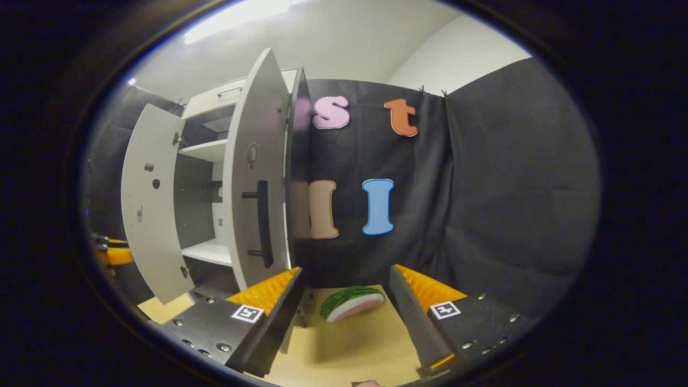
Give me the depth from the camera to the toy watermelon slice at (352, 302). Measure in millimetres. 556mm
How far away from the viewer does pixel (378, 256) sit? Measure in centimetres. 84.0cm
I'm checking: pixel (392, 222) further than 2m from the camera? no
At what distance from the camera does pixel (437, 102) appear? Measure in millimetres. 834mm
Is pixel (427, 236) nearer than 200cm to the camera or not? yes
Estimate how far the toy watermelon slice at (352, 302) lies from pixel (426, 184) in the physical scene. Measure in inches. 28.6in
